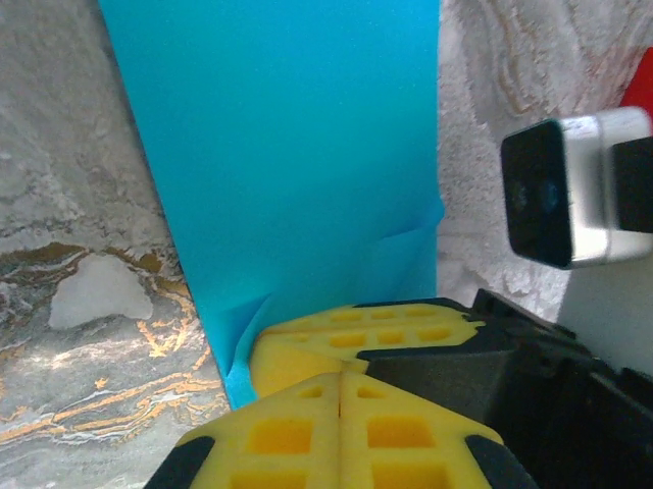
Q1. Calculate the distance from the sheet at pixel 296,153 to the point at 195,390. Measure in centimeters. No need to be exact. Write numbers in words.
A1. Seven centimetres

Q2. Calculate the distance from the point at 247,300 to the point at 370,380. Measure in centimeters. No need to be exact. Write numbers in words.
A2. Five centimetres

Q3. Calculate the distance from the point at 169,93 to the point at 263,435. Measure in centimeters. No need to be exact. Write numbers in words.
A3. Seven centimetres

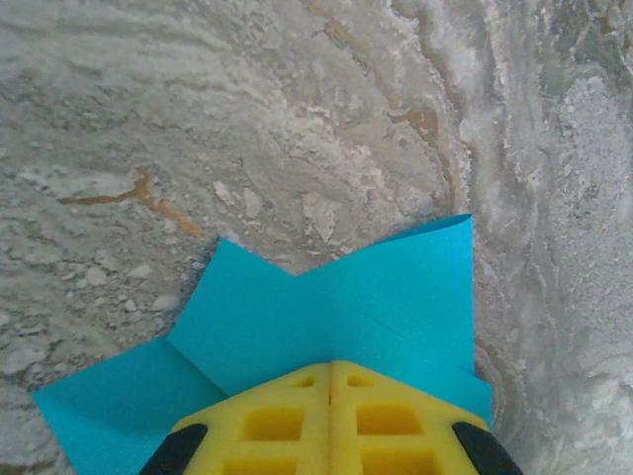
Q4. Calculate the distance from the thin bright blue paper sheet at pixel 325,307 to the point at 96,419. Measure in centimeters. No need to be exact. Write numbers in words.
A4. Five centimetres

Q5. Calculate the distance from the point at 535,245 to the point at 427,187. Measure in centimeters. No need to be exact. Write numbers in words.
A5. Five centimetres

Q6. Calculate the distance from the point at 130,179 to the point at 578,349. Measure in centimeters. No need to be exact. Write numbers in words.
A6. Eighteen centimetres

